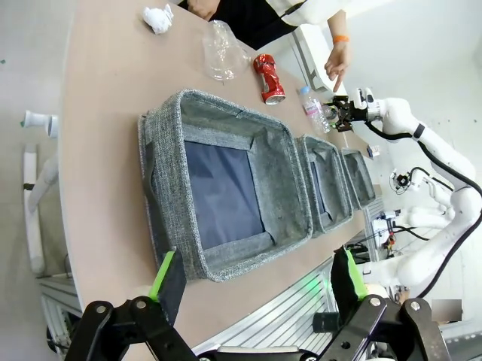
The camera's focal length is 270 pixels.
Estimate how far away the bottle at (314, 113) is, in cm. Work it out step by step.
Actual size ≈ 16.5 cm
Opposite edges: (304, 86), (322, 132)
Apparent size = sqrt((322 - 304)^2 + (132 - 86)^2) = 49 px
Distance from the camera = focal length * actual size / apparent size = 270 * 16.5 / 49 = 90.9 cm
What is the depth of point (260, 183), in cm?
52.4
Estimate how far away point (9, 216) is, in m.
0.732
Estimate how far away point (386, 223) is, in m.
2.015
